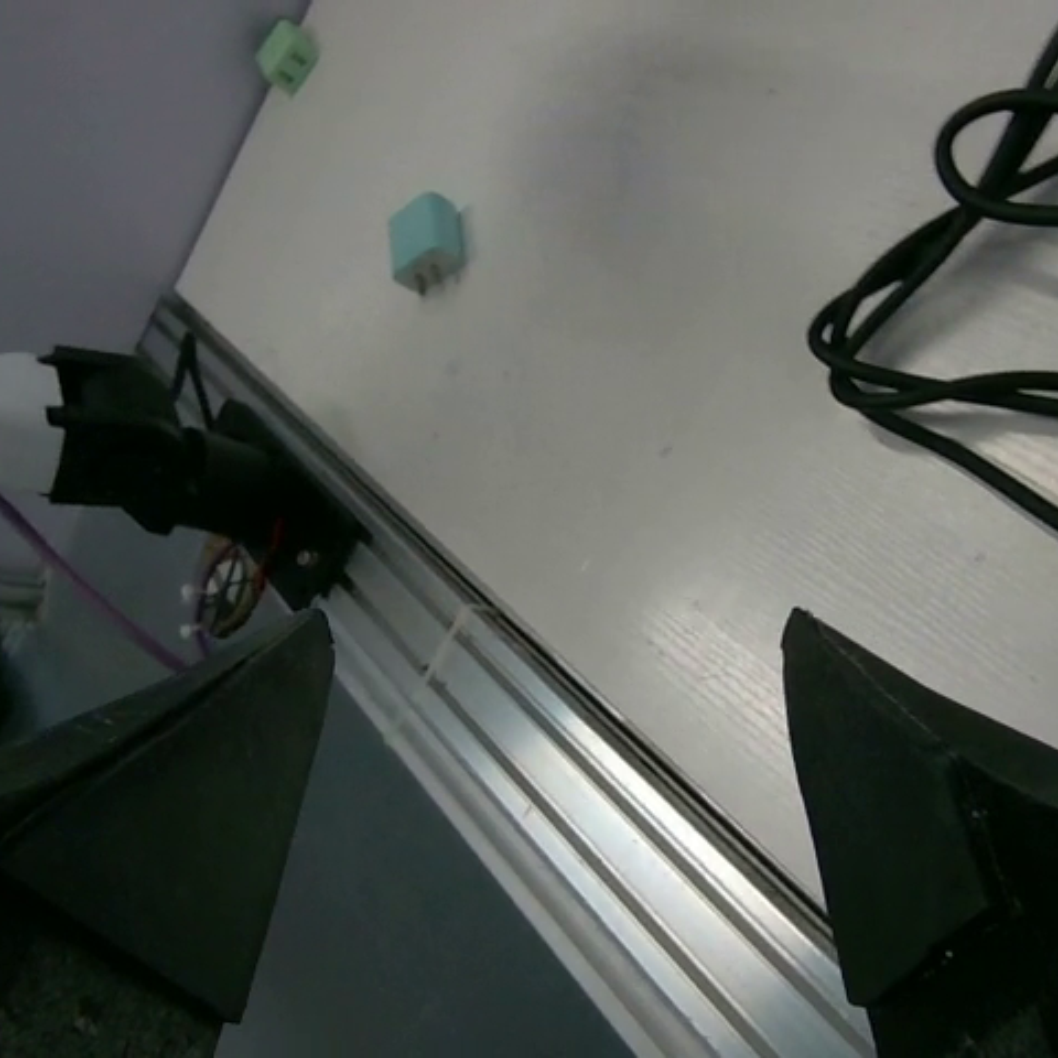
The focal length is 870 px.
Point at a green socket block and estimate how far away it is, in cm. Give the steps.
Location: (289, 54)
Edges: (266, 42), (310, 72)
Span in the image = √((310 - 266)² + (72 - 42)²) = 53 px
Physical span ≈ 4.0 cm
Distance = focal length × physical span / span in the image = 870 × 4.0 / 53 = 65.7 cm
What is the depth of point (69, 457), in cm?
45.1
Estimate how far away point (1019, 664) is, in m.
0.29
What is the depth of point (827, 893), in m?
0.12
